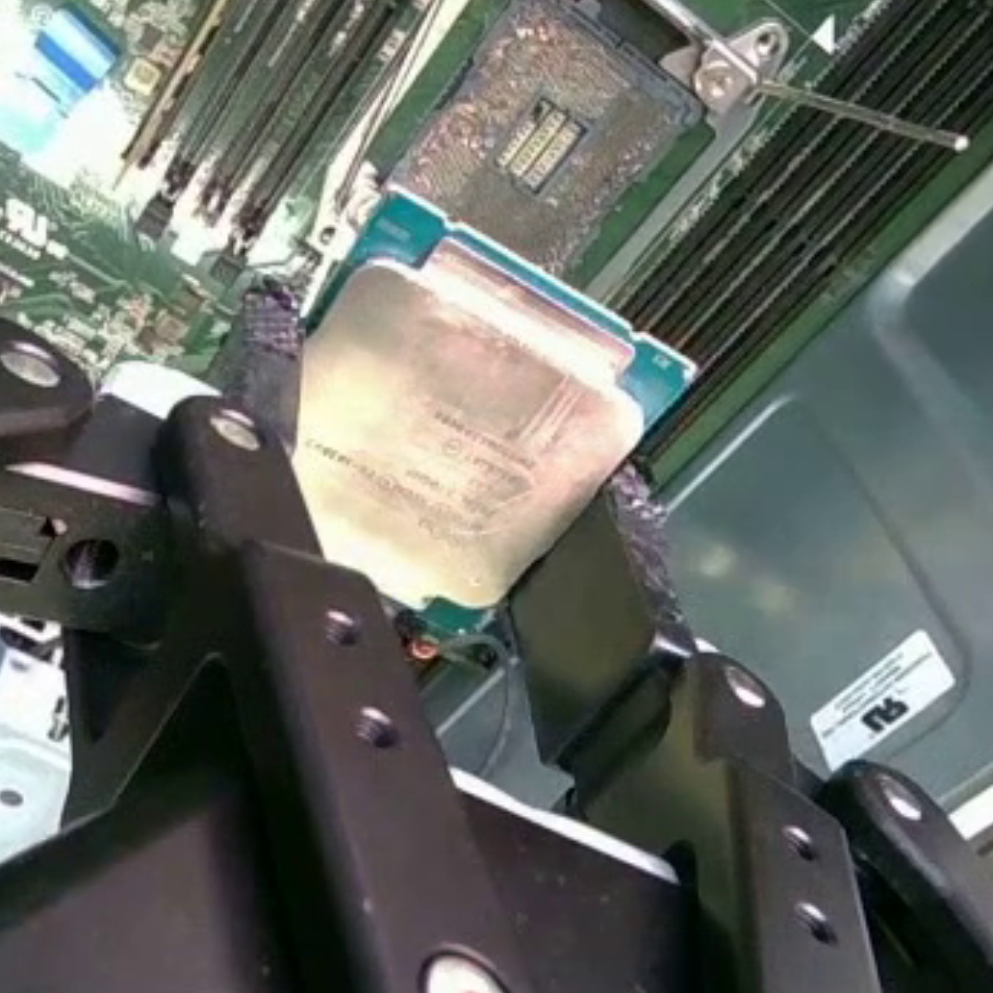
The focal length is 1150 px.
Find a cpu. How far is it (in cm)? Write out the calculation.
Position in the image: (477, 408)
Edge pixels: (307, 332), (581, 503)
Size in the image = √((581 - 307)² + (503 - 332)²) = 323 px
Actual size ≈ 4.2 cm
Depth = focal length × actual size / size in the image = 1150 × 4.2 / 323 = 15.0 cm
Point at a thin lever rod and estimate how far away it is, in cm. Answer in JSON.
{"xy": [870, 119], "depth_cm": 25.6}
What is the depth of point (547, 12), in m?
0.252
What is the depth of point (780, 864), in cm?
9.0
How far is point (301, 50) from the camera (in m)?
0.257
